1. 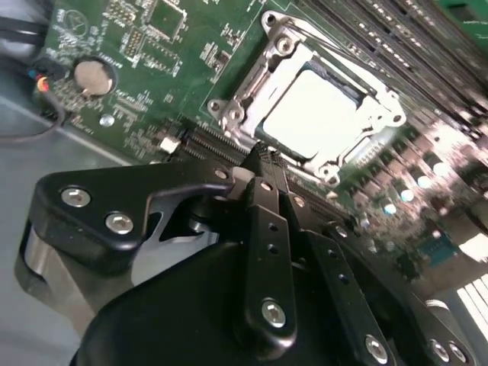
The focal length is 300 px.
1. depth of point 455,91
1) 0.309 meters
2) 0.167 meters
2) 0.167 meters
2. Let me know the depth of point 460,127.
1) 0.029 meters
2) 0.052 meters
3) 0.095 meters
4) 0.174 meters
4) 0.174 meters
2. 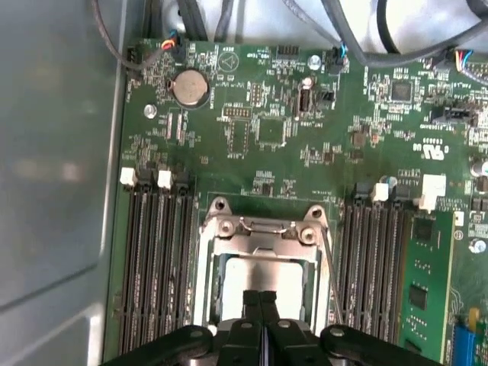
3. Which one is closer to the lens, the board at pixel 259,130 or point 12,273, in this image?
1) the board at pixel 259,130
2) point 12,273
2) point 12,273
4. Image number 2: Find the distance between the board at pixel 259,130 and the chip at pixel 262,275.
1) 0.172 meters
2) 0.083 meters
2) 0.083 meters
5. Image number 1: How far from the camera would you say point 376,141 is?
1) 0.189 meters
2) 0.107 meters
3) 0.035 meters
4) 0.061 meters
1) 0.189 meters
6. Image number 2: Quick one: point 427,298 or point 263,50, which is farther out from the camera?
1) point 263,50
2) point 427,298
1) point 263,50
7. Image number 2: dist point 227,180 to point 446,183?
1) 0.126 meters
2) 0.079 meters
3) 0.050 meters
1) 0.126 meters
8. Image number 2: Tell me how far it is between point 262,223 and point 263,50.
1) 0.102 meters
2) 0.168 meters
1) 0.102 meters
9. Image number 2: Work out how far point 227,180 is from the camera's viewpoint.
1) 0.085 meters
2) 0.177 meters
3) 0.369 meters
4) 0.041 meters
2) 0.177 meters
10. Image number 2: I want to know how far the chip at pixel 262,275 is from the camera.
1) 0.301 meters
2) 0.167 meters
2) 0.167 meters
